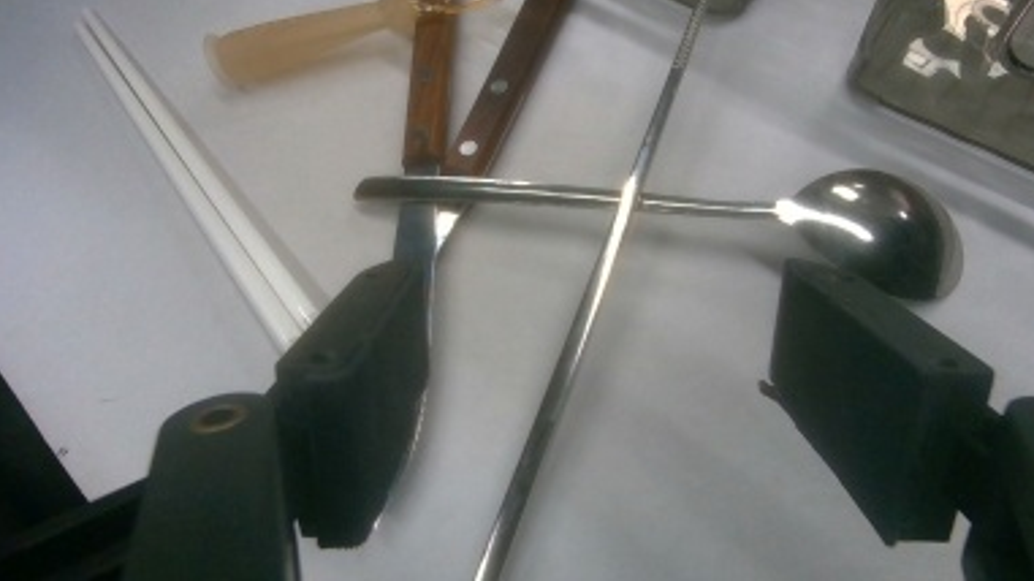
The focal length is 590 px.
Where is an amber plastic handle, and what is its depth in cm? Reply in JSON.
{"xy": [259, 52], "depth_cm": 21.9}
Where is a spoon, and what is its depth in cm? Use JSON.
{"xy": [869, 221], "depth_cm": 15.9}
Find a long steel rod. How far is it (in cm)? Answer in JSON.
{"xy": [565, 370], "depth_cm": 16.3}
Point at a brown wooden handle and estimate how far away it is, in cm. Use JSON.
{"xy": [470, 156], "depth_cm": 18.9}
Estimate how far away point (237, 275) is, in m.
0.190
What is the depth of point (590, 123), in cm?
20.2
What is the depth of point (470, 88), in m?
0.215
